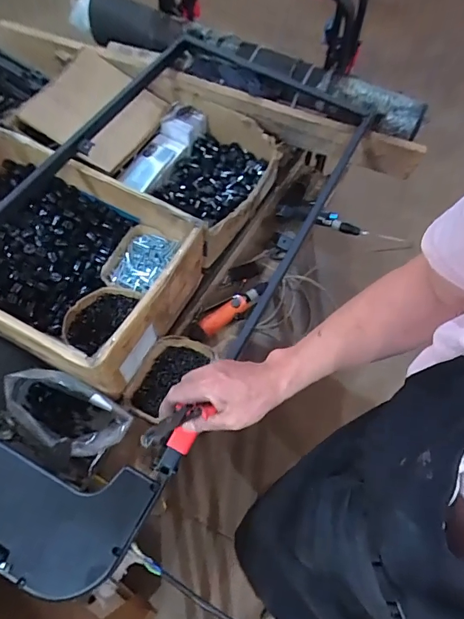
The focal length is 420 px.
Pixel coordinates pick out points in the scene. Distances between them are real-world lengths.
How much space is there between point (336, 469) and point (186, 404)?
0.221 metres

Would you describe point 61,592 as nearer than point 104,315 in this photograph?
Yes

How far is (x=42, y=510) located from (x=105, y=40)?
1.327 meters

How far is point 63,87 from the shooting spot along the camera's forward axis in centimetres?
111.4

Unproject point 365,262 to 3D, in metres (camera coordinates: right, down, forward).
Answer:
(0.404, -0.142, 1.266)

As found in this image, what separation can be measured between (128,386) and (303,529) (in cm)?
40.3

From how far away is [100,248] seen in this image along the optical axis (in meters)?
0.905

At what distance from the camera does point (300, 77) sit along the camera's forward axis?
1.008 m

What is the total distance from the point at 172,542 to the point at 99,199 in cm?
104.9

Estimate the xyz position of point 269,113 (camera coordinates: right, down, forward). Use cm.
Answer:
(9.4, -48.5, 103.8)

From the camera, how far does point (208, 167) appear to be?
3.518 feet

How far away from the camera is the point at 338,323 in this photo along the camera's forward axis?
0.517 metres

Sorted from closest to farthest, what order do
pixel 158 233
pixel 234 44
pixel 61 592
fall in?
pixel 61 592, pixel 158 233, pixel 234 44

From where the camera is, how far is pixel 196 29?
120.1 centimetres

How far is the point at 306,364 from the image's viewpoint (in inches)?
20.45

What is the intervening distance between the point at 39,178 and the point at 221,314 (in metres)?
0.491

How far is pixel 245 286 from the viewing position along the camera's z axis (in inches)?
39.72

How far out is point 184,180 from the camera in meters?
1.052

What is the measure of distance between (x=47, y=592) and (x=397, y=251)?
3.716ft

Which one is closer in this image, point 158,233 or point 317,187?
point 158,233

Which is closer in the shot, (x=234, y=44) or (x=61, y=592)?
(x=61, y=592)

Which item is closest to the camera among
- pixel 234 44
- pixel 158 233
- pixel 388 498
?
pixel 388 498

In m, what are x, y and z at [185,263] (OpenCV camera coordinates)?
(-0.088, -0.086, 0.789)
